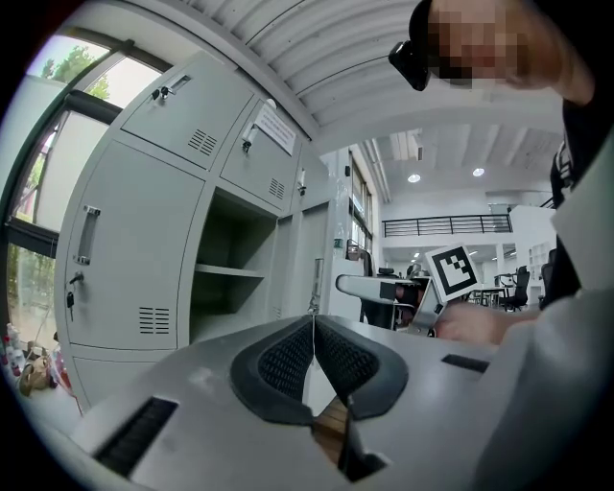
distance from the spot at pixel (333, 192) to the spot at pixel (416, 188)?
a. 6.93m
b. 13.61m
a
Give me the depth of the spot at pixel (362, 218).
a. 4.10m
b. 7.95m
a
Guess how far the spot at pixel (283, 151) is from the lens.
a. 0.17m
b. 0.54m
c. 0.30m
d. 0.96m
b
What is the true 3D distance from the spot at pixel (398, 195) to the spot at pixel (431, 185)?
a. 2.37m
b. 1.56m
b
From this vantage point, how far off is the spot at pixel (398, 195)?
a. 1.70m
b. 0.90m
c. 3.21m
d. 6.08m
d
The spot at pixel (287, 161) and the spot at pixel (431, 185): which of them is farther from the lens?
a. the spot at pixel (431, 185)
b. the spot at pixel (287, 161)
a
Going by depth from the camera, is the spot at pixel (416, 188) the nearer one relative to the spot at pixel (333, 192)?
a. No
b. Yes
a
